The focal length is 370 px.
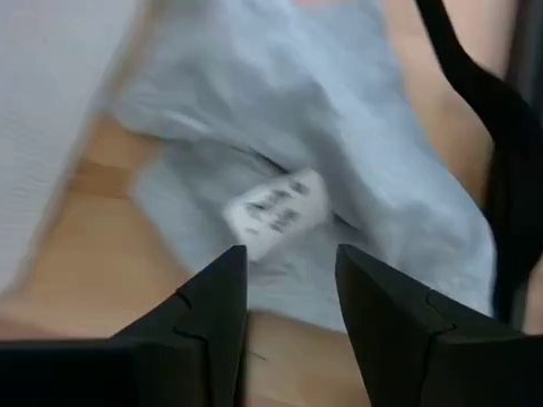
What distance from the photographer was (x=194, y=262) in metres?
0.199

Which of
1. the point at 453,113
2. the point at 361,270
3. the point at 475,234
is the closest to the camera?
the point at 361,270

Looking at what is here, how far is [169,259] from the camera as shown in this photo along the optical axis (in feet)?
0.714

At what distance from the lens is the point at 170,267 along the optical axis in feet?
0.712

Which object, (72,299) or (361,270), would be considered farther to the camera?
(72,299)

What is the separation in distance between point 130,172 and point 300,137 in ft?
0.364

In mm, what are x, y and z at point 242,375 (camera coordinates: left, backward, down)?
(16, -202, 95)

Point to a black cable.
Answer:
[529,170]

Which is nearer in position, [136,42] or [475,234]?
[475,234]

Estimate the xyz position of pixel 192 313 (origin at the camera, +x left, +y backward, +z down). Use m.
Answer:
(0.014, -0.065, 0.019)

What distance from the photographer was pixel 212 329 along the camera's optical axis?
60mm

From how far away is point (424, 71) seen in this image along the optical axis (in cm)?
21.9

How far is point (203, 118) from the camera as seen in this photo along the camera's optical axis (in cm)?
20.0

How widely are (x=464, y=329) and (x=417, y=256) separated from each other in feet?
0.387

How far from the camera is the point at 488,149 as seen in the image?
208 mm

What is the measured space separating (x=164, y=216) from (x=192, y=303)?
14.5 centimetres

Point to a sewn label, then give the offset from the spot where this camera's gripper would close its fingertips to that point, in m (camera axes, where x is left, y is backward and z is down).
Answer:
(278, 209), offset (0.005, -0.074, -0.015)

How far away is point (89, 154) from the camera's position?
0.764 ft

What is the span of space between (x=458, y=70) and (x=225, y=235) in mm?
165
